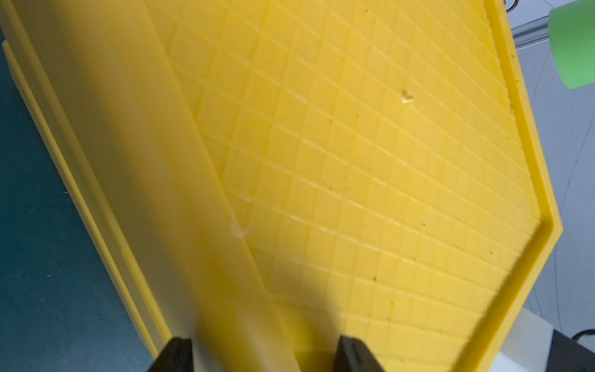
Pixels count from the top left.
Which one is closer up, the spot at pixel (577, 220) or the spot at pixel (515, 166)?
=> spot at pixel (515, 166)
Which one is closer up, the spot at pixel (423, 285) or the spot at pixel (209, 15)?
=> spot at pixel (209, 15)
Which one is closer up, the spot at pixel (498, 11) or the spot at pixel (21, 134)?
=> spot at pixel (498, 11)
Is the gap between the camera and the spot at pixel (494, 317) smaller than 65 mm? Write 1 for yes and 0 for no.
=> 0
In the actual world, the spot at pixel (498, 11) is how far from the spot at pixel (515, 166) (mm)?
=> 62
